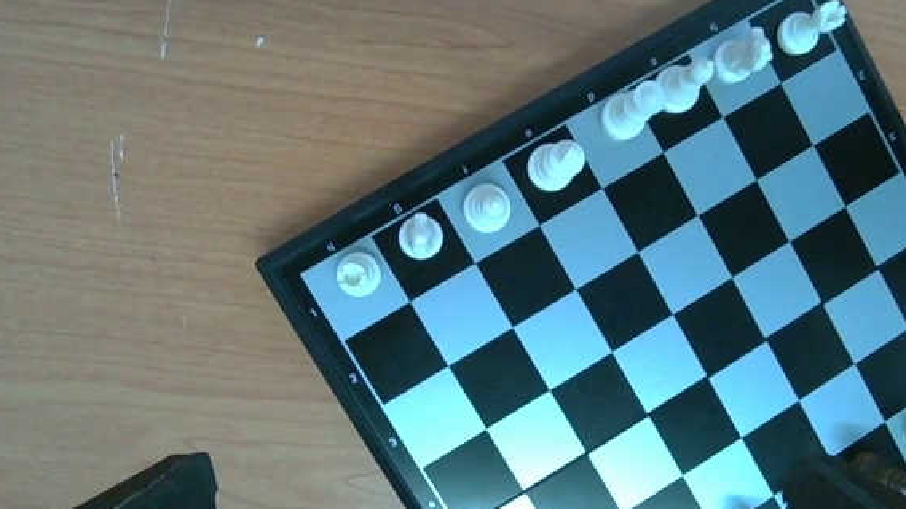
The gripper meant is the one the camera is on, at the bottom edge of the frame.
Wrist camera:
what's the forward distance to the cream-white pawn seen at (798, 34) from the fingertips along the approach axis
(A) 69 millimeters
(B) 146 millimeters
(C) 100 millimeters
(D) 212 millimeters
(D)
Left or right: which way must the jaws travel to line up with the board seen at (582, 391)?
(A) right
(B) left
(A)
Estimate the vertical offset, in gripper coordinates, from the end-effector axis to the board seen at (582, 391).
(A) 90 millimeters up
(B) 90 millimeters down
(B)
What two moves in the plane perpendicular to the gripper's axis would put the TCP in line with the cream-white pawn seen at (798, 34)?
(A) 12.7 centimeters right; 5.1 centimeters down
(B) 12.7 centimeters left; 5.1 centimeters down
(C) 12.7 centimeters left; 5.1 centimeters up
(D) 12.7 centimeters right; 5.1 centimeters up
(D)
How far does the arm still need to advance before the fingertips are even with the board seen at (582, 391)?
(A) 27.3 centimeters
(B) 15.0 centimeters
(B)
